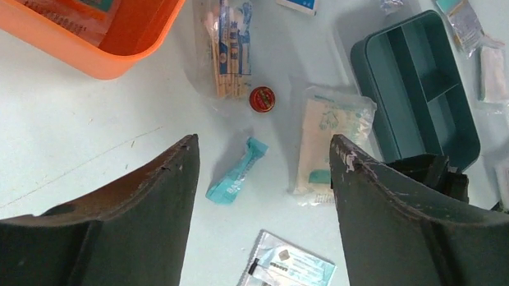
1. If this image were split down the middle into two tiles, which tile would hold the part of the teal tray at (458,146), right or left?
Right
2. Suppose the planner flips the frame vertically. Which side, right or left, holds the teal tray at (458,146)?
Right
